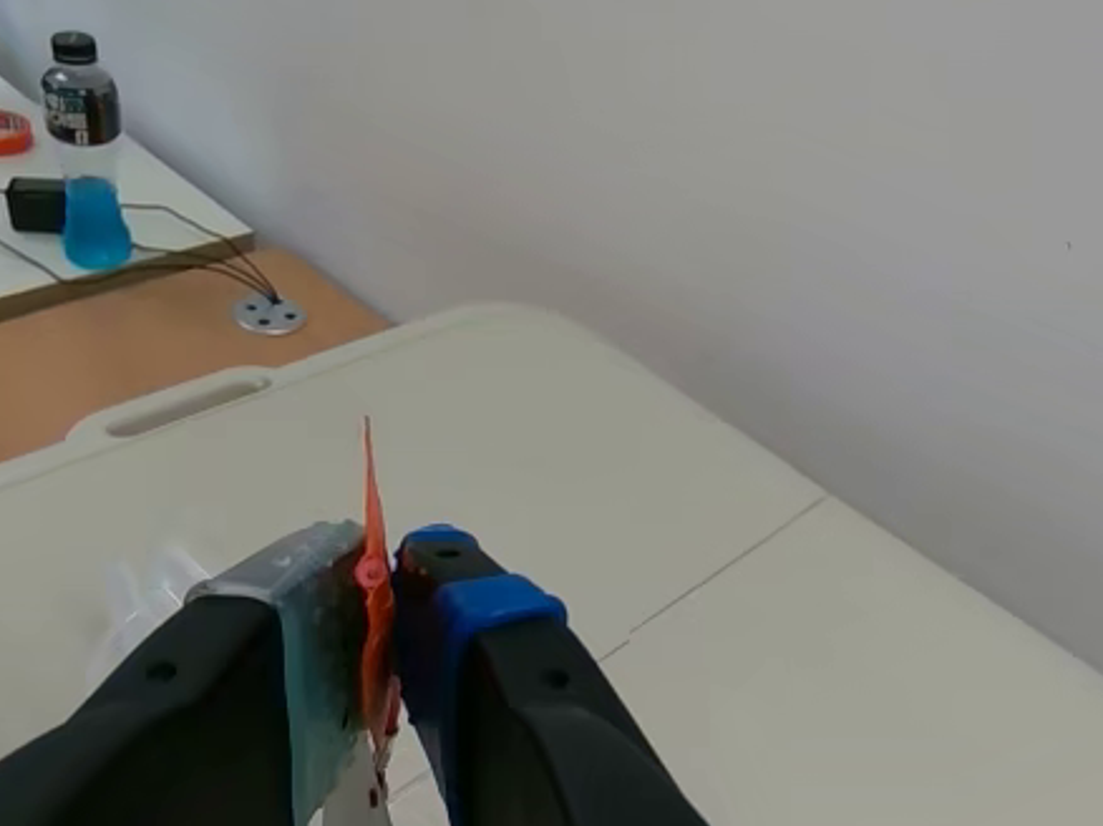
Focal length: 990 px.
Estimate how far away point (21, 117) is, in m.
1.242
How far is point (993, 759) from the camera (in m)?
0.470
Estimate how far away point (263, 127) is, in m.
1.091
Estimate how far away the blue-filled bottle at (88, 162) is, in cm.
95.7
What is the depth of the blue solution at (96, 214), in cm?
100.1
